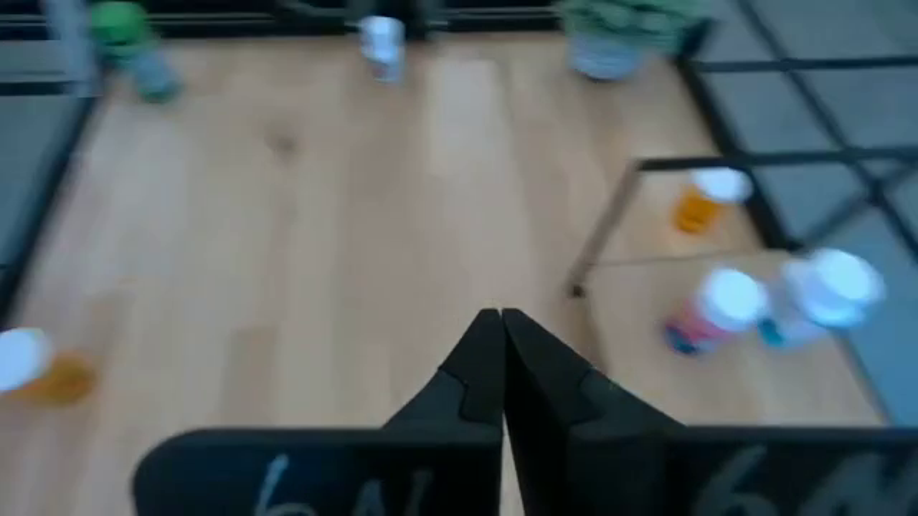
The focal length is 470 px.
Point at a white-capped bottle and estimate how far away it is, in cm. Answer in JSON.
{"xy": [826, 288], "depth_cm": 31.2}
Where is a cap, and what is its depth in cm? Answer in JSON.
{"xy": [26, 351], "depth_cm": 32.7}
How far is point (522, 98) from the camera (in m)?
0.574
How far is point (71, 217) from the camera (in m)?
0.462
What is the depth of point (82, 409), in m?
0.368
